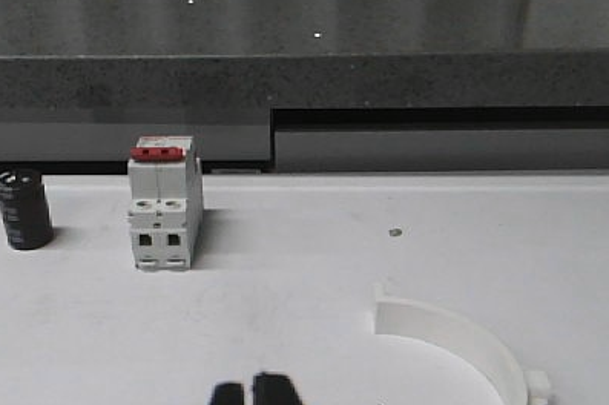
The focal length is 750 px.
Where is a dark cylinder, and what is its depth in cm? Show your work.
Pixel: (19, 187)
Edges: (15, 171), (34, 247)
Apparent size = √((34 - 15)² + (247 - 171)²) = 78 px
Physical size ≈ 5.1 cm
Depth = focal length · physical size / apparent size = 750 · 5.1 / 78 = 49.0 cm
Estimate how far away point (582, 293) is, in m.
0.43
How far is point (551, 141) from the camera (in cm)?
55.6
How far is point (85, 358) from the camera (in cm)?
40.0
